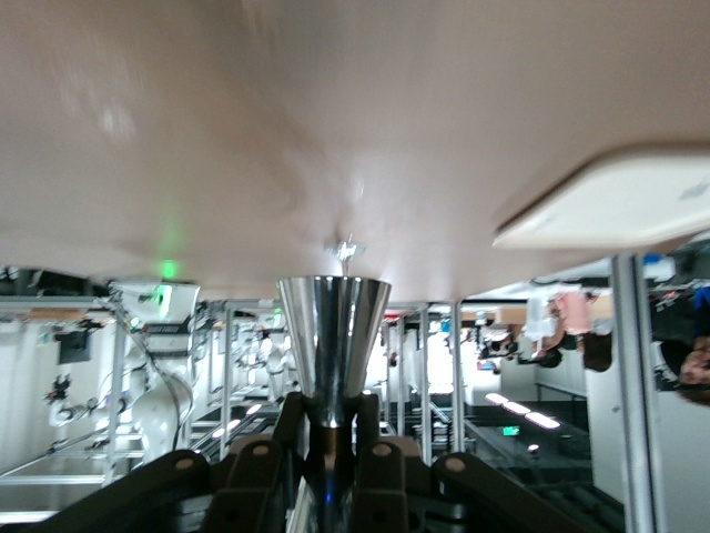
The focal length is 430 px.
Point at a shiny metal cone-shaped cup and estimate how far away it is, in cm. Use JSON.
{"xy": [334, 313], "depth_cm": 13.8}
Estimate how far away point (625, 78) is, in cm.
22.8
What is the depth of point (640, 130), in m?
0.286
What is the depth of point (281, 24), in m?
0.187
